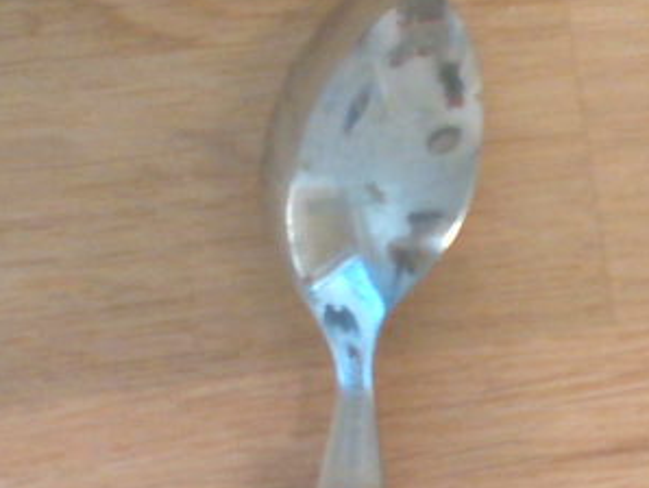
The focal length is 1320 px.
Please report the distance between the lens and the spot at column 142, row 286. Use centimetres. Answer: 20.3
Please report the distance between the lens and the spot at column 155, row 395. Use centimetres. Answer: 20.2
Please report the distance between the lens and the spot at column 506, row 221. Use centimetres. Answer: 20.5
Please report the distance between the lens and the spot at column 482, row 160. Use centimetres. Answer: 20.5
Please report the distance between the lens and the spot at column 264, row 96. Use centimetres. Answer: 20.5
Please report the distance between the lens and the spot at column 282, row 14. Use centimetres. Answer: 20.5
